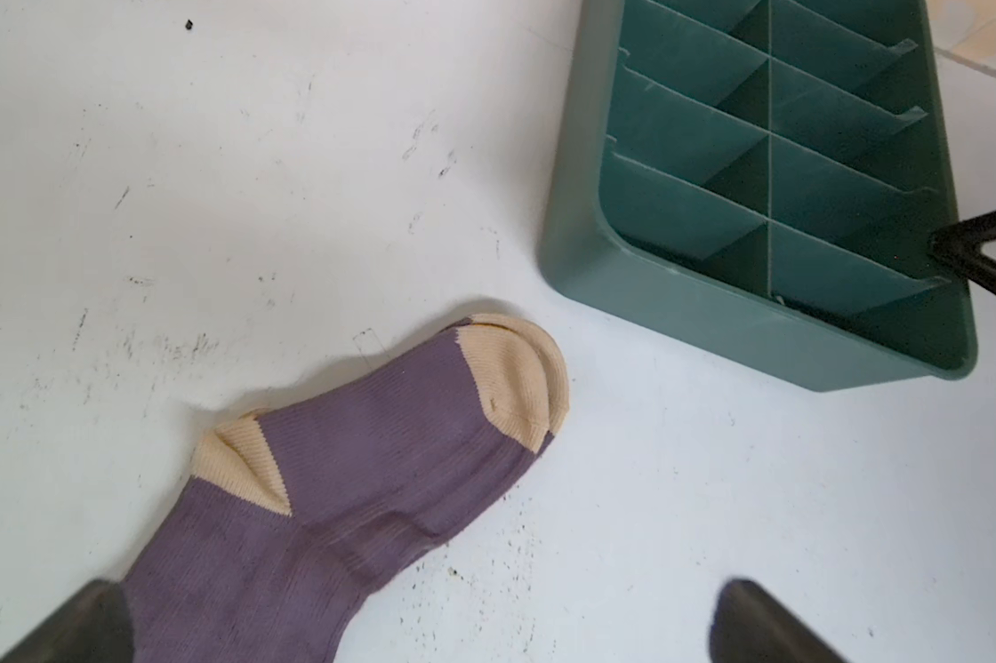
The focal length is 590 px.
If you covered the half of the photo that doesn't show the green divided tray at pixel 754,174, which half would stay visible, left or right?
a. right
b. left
a
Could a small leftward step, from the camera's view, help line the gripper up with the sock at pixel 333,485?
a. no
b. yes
b
